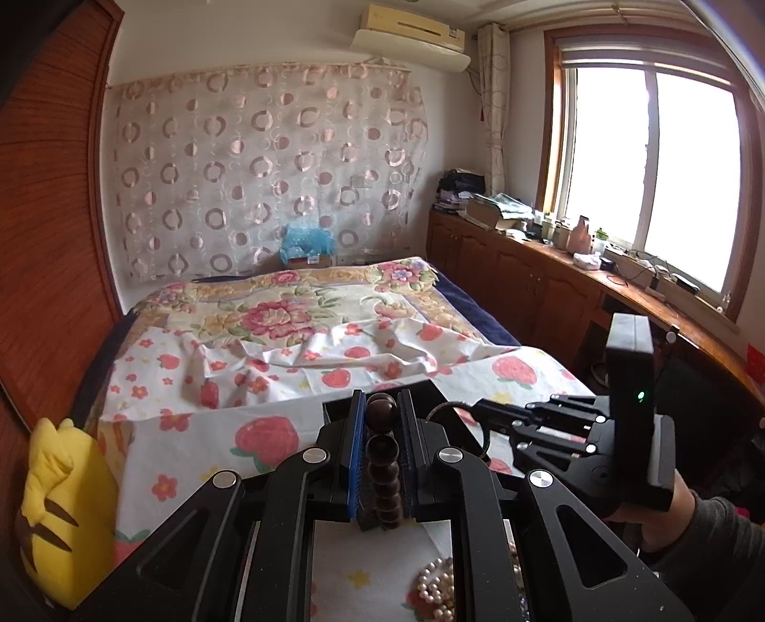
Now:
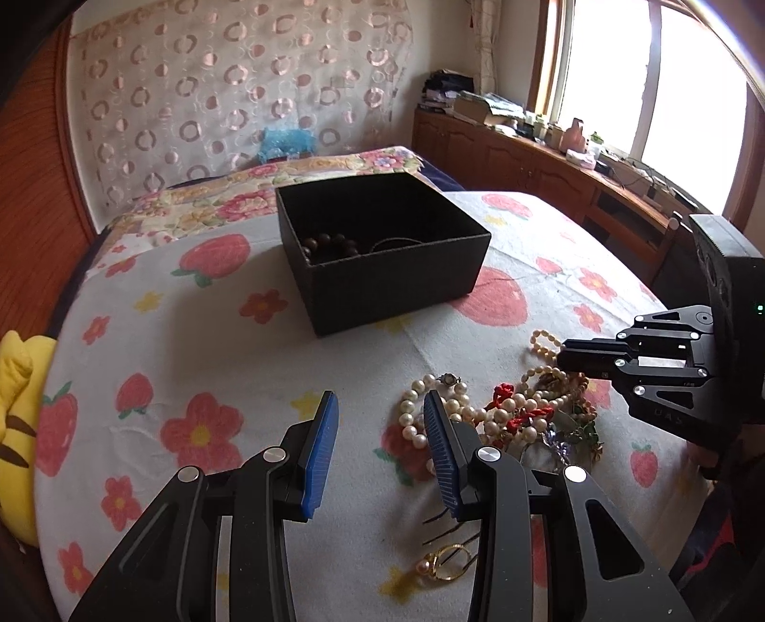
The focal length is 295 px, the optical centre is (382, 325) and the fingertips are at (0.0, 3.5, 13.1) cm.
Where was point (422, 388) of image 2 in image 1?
[433, 567]
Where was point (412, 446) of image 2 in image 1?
[425, 602]
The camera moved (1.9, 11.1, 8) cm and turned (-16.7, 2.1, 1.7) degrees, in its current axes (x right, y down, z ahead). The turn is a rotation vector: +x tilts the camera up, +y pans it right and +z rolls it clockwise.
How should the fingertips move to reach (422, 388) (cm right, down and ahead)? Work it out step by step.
Match in image 1: (433, 567)
Lens distortion: too large to triangulate
Depth ≈ 16.4 cm
Right of the camera = (x - centre x) · depth / focal length = (422 - 382) · 16.4 / 295 = 2.2 cm
Down from the camera = (y - centre y) · depth / focal length = (388 - 325) · 16.4 / 295 = 3.5 cm
Offset = (right, down, depth) - fingertips = (2.2, 3.5, 16.4) - (0.0, 3.5, 13.1) = (2.2, 0.0, 3.3) cm
Would the fingertips close on that exact spot? no
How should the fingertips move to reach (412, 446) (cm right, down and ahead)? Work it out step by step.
Match in image 1: (425, 602)
Lens distortion: too large to triangulate
Depth ≈ 14.5 cm
Right of the camera ≈ 1.6 cm
Down from the camera ≈ 6.3 cm
Offset = (right, down, depth) - fingertips = (1.6, 6.3, 14.5) - (0.0, 3.5, 13.1) = (1.6, 2.8, 1.4) cm
Would the fingertips close on that exact spot? no
